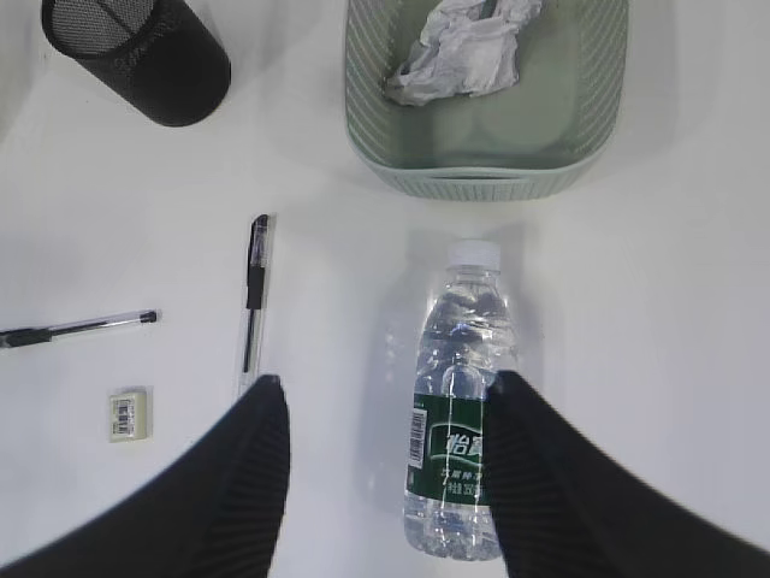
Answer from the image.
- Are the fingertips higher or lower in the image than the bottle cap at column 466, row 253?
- Lower.
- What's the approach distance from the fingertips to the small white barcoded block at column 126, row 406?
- 0.235 meters.
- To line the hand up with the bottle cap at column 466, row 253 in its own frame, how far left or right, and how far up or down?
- 0.055 meters to the right, then 0.066 meters down.
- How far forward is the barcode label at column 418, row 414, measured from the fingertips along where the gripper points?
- 0.170 meters.
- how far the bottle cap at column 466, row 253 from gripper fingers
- 0.240 meters.
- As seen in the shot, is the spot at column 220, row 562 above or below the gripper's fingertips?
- Below.
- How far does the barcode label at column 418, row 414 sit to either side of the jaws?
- 0.024 meters to the right.
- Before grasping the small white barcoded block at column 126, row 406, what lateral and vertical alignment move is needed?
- 0.170 meters to the left, then 0.182 meters down.
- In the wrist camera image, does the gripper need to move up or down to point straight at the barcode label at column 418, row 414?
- Down.
